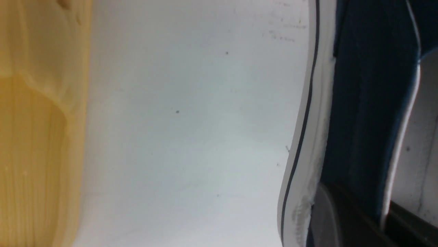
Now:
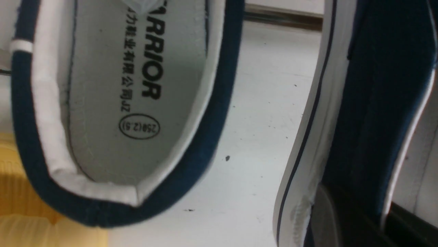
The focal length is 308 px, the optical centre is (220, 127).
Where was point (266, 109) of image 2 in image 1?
out of view
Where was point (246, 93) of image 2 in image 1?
out of view
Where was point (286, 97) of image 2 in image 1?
out of view
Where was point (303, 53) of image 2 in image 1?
out of view
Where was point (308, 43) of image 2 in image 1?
out of view
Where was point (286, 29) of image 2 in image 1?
out of view
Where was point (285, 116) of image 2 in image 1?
out of view
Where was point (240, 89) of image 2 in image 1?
out of view
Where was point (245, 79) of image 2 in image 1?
out of view
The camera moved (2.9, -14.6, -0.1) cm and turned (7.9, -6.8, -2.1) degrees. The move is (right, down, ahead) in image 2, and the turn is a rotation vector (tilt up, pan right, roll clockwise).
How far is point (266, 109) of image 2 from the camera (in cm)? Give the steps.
In image 1: out of view, so can't triangulate
Depth ≈ 23.9 cm
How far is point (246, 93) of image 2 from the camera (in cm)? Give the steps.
In image 1: out of view, so can't triangulate
Depth ≈ 23.8 cm
